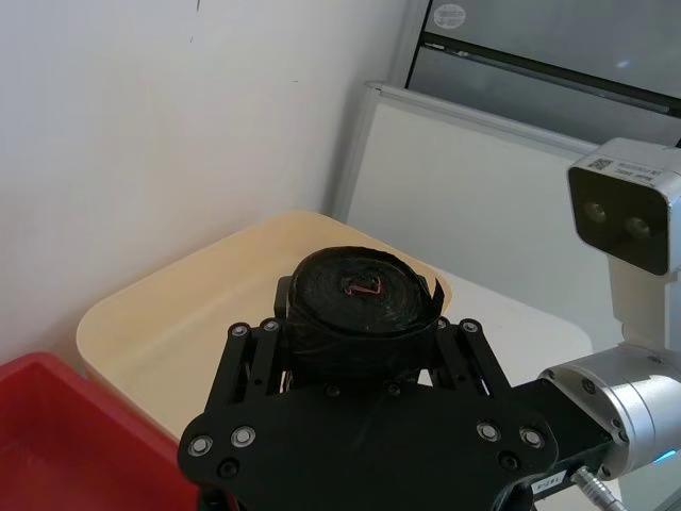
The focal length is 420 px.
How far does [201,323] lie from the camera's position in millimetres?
491

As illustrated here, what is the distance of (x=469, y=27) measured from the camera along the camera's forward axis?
100.7cm

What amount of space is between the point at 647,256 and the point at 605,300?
37.84 inches

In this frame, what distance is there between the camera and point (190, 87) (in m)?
0.395

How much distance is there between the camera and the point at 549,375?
213mm

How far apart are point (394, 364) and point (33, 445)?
32.3cm

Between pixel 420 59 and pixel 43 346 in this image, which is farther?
pixel 420 59

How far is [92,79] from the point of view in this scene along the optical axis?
29.5 centimetres

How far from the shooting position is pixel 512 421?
0.113 metres

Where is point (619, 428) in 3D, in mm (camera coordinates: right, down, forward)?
(119, 73, 177)

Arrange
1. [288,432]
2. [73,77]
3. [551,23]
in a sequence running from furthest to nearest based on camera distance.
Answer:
[551,23], [73,77], [288,432]

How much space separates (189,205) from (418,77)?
2.729ft

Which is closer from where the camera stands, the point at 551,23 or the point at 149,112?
the point at 149,112

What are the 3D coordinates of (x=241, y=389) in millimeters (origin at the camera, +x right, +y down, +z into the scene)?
(-33, 44, 141)

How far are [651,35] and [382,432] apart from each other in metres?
1.166

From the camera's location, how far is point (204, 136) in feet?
1.470

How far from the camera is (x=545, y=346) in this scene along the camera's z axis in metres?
0.619

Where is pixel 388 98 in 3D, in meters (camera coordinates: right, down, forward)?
(0.108, -0.348, 0.920)

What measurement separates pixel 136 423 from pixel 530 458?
0.264m

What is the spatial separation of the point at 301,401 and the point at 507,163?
0.901m

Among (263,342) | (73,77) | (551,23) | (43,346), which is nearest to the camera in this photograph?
(263,342)

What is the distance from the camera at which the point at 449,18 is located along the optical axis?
101.4cm

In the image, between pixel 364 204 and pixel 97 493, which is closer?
pixel 97 493
